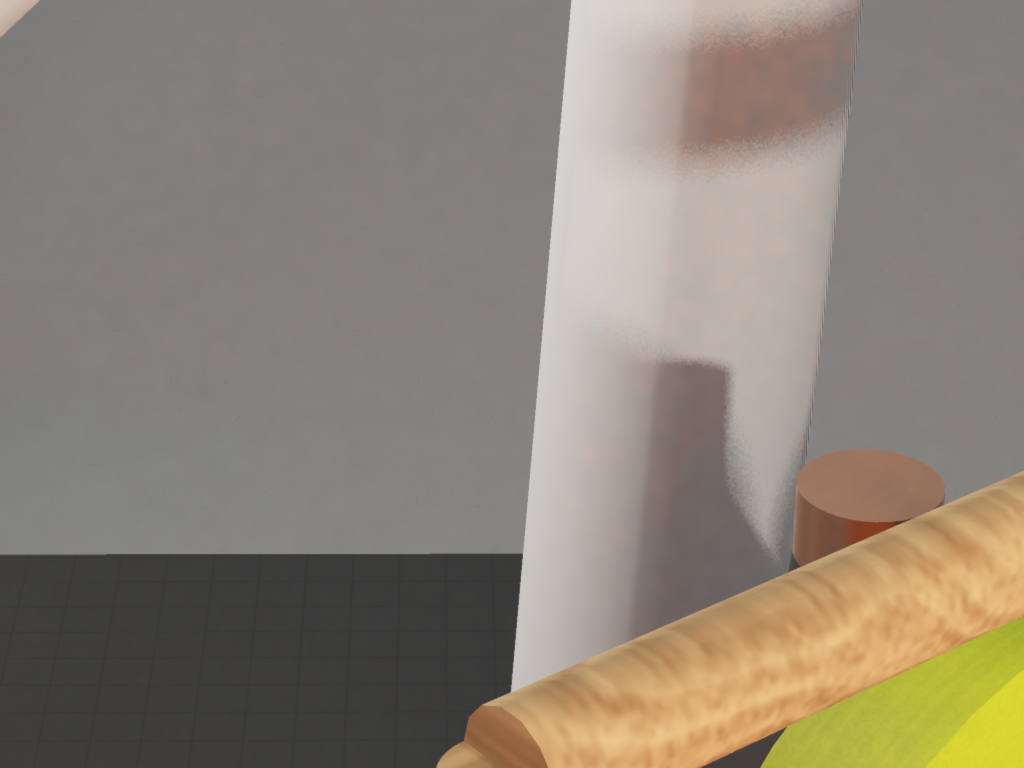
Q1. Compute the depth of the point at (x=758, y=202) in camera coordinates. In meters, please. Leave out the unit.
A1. 0.74

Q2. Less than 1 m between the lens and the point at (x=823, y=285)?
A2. Yep

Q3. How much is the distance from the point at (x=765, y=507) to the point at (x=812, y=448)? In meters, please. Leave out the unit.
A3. 2.14

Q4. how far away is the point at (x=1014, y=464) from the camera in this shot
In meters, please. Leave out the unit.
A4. 2.88

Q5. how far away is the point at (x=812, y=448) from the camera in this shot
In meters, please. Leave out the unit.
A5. 2.90

